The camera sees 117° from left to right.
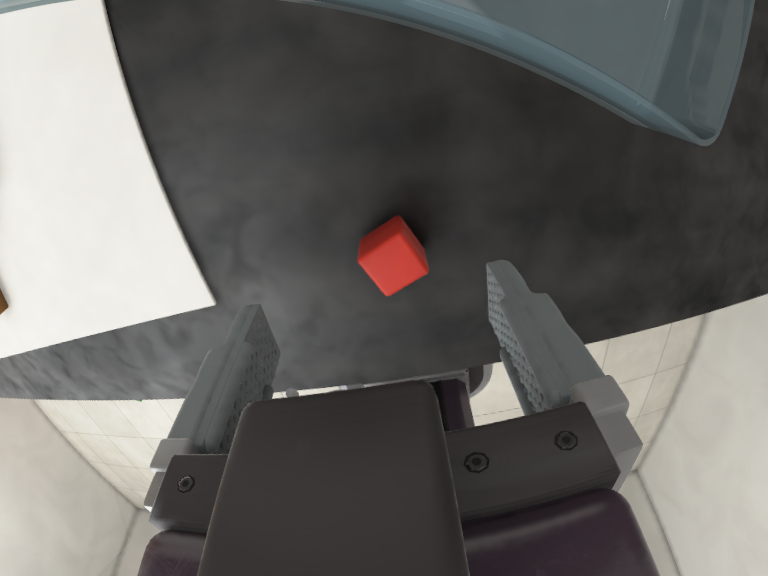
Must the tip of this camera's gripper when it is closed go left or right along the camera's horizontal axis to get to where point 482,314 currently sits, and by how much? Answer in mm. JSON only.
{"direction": "right", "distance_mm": 59}

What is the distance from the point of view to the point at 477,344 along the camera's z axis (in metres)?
0.220

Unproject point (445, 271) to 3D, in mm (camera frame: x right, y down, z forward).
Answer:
(32, -9, 194)

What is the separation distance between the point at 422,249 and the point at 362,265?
0.108 feet

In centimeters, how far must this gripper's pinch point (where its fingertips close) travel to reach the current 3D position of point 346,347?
7.0

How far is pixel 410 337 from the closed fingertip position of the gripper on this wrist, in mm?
64

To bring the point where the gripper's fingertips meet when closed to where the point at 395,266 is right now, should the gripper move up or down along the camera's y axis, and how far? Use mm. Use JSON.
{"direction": "up", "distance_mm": 19}

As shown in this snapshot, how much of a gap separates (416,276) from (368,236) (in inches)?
1.22

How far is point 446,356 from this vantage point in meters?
0.224

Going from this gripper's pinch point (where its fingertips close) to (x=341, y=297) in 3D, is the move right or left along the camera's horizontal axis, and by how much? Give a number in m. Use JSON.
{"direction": "left", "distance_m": 0.020}

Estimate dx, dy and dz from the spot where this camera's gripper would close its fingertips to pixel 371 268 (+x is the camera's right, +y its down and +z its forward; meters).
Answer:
(-0.002, -0.018, 0.008)

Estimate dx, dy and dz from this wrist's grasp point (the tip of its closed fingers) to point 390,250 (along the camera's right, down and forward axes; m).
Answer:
(0.006, -0.026, 0.003)

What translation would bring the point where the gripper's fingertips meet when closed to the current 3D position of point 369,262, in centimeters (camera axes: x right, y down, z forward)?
(-0.3, -2.1, 0.6)

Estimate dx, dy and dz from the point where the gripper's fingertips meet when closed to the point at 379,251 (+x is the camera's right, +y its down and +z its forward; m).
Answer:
(0.001, -0.025, 0.004)

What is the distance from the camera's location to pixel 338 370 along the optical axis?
0.230m

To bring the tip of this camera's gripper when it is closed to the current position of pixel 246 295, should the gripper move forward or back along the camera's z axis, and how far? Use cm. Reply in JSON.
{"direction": "forward", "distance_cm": 4.4}

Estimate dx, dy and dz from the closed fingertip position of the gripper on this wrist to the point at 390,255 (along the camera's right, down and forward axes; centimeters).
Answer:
(0.6, -2.4, 0.5)

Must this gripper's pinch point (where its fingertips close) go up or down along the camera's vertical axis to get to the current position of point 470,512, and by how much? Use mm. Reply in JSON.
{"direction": "down", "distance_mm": 28}

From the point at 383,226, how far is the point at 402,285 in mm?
30

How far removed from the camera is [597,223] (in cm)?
17.9
